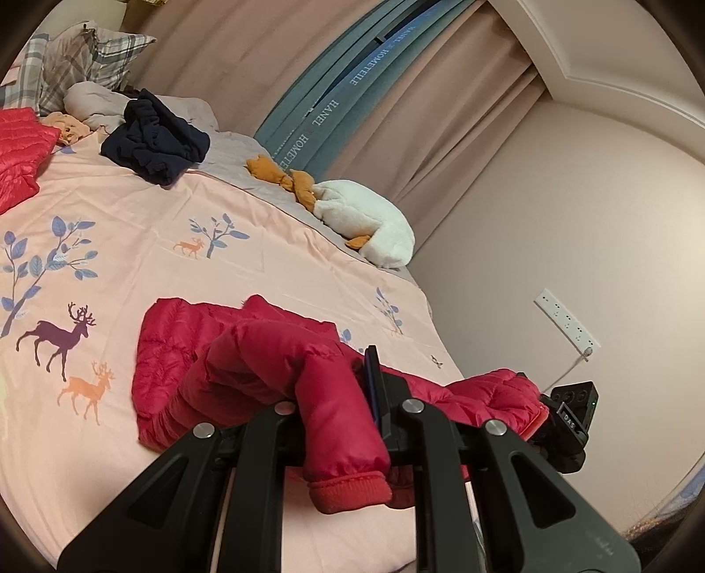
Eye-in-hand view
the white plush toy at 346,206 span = 477 millimeters.
